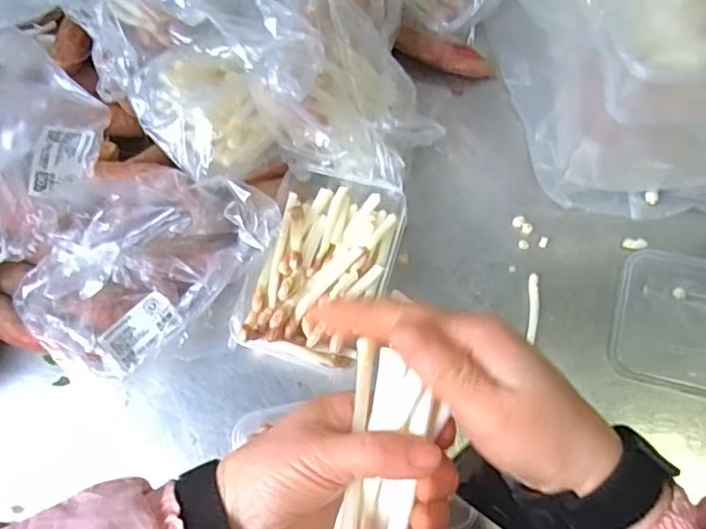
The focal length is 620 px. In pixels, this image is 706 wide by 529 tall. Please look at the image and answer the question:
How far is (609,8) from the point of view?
42.8cm

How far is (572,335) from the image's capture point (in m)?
0.526

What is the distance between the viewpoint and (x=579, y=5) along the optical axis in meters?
0.450

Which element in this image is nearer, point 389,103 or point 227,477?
point 227,477

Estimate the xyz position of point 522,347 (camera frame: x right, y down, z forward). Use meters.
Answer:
(0.072, 0.036, 0.270)

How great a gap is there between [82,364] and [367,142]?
11.50 inches

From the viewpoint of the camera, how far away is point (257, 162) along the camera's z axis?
0.513 m

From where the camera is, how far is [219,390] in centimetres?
50.9

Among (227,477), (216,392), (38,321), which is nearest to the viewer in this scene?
(227,477)

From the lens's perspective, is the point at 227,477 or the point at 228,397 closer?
the point at 227,477

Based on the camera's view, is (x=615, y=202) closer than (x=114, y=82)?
No

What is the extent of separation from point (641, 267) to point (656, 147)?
0.360 ft

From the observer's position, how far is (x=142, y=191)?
464 mm

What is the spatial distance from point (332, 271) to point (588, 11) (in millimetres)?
263

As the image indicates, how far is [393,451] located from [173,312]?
0.263 m

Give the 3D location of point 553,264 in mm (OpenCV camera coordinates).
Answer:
(172, 0, 541)

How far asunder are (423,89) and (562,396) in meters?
0.400

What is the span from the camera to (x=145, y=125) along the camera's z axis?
47.7 cm

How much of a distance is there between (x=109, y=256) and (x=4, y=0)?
203 mm

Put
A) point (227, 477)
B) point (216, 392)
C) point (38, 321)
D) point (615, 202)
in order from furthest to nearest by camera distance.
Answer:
point (615, 202) > point (216, 392) > point (38, 321) > point (227, 477)

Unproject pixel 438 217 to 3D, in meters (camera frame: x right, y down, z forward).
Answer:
(0.076, -0.042, 0.562)

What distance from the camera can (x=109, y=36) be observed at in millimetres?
485

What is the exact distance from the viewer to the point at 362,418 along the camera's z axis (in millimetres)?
307
